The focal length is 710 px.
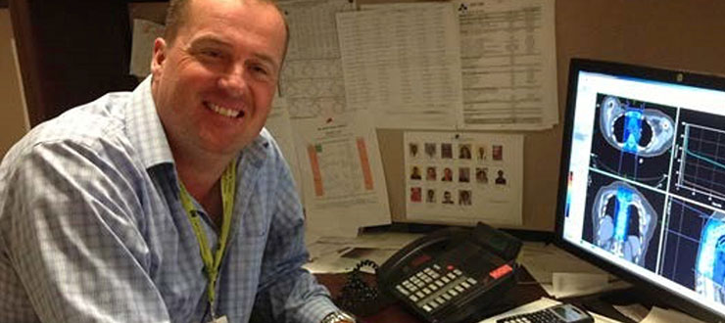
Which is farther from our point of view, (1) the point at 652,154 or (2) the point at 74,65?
(2) the point at 74,65

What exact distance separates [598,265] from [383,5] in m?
0.70

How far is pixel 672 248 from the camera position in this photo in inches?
44.9

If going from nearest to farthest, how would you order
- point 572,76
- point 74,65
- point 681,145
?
point 681,145, point 572,76, point 74,65

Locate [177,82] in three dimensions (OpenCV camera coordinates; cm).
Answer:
(-29, -12, 112)

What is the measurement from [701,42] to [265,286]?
96 centimetres

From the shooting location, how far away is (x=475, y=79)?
1.54m

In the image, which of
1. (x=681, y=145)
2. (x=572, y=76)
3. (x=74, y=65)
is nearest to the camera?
(x=681, y=145)

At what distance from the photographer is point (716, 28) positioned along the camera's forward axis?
1.32 m

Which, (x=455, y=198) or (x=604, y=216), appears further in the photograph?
(x=455, y=198)

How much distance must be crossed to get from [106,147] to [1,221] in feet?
0.57

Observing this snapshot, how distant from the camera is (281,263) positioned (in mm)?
1414

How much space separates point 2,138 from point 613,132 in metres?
1.52

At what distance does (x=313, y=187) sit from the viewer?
66.7 inches

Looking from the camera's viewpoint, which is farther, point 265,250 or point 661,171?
point 265,250

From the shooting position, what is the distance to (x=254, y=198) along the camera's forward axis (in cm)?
131

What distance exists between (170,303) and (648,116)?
0.83m

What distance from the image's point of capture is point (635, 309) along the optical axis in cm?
128

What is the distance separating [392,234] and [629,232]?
0.61 m

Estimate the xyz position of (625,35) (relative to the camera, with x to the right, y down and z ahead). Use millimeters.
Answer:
(520, -249, 1406)

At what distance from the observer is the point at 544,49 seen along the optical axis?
1.46 meters

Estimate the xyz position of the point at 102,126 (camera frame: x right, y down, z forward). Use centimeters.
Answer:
(-39, -5, 106)

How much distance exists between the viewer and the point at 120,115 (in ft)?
3.67
